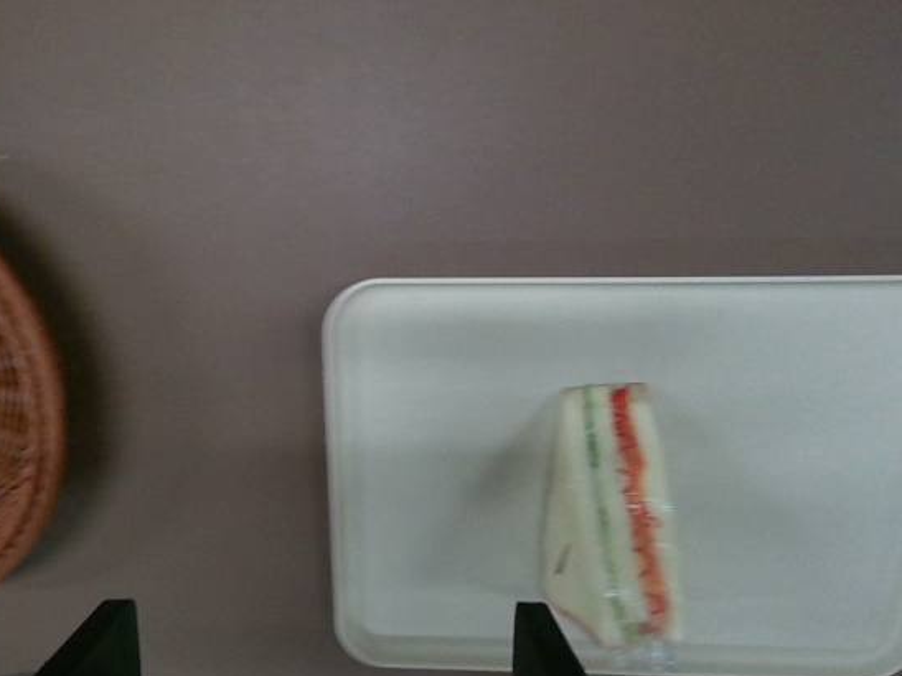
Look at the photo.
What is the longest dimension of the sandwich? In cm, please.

I'd put the sandwich at 14.6 centimeters.

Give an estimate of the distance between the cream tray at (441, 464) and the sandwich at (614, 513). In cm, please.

Roughly 11.0 centimeters.

